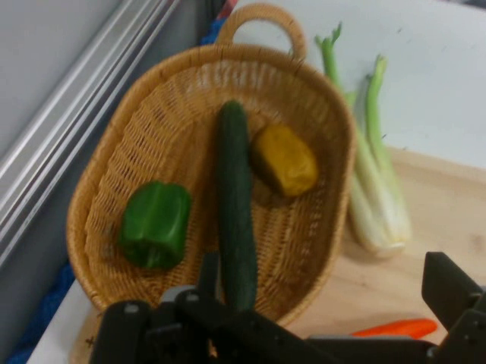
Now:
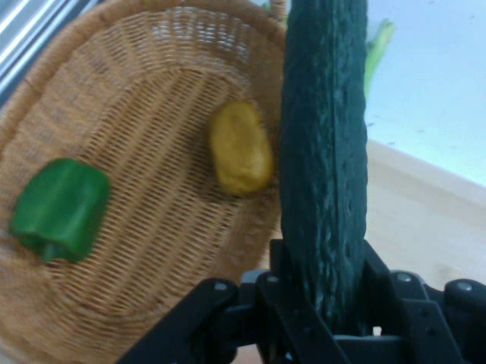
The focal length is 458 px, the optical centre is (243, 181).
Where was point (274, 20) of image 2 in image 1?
[297, 61]
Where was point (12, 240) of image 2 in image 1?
[113, 259]
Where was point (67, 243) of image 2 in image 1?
[170, 245]
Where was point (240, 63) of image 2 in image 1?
[270, 99]
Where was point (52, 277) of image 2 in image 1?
[150, 284]
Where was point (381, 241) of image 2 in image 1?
[415, 220]
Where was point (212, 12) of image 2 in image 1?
[244, 62]
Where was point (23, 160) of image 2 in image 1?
[112, 191]
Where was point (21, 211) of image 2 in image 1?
[129, 223]
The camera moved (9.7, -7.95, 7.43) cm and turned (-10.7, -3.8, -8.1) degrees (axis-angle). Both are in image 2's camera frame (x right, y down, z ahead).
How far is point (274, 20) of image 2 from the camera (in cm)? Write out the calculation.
In image 1: (297, 61)
Lens distortion: small
Corrected for the turn = (297, 61) rotated by (10.7, 3.8, 8.1) degrees = (357, -26)
Disparity in x = 357 - 274 = 83 px
Pixels from centre = 357 - 243 = 114 px
Depth = (focal length * move right - pixels from centre * move ahead) / disparity = (458 * 9.7 - 114 * 7.43) / 83 = (4442.6 - 847.02) / 83 = 3595.58 / 83 = 43.3 cm
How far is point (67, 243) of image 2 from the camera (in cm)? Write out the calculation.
In image 1: (170, 245)
Lens distortion: small
Corrected for the turn = (170, 245) rotated by (10.7, 3.8, 8.1) degrees = (199, 150)
Disparity in x = 199 - 67 = 132 px
Pixels from centre = 199 - 243 = -44 px
Depth = (focal length * move right - pixels from centre * move ahead) / disparity = (458 * 9.7 - (-44) * 7.43) / 132 = (4442.6 - (-326.92)) / 132 = 4769.52 / 132 = 36.1 cm
